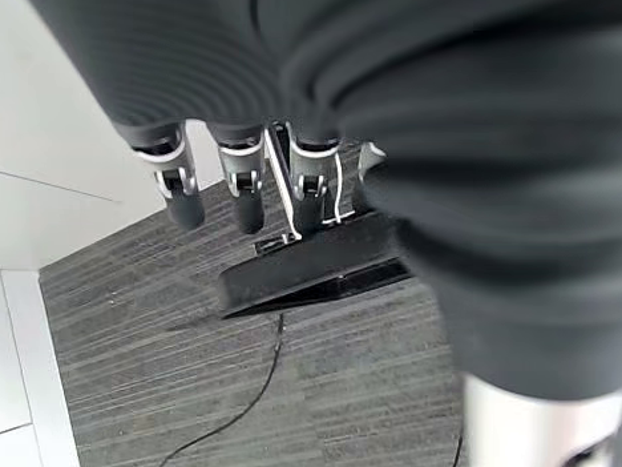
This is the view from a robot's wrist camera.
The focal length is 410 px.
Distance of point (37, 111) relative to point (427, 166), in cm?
~63.9 cm
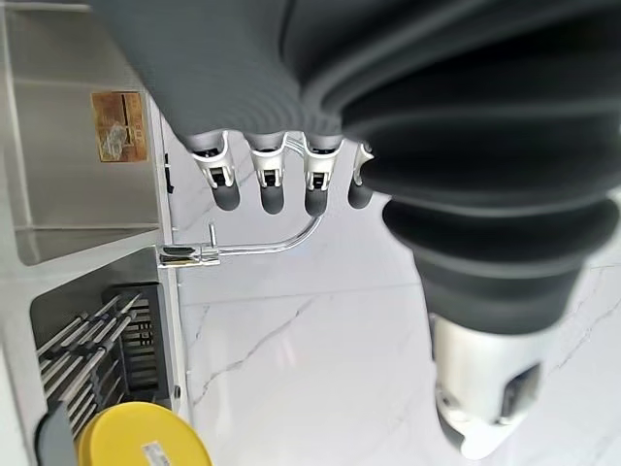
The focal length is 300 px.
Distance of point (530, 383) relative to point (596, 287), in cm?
~99.0 cm
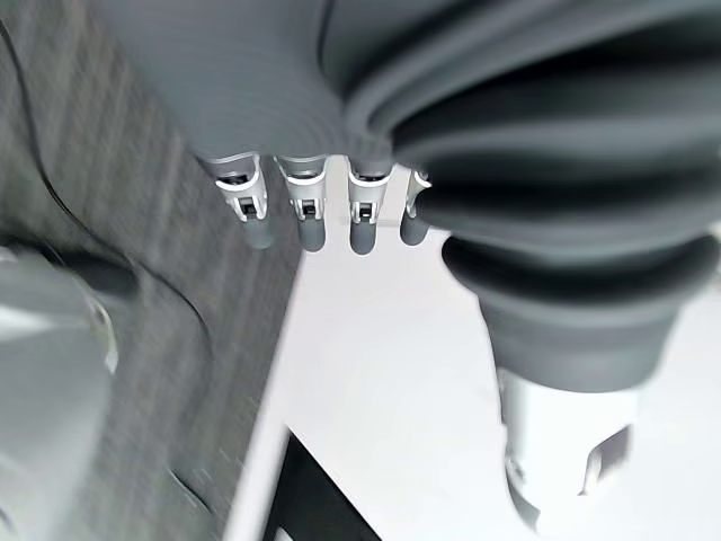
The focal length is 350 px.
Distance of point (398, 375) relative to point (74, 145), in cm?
~55.0 cm
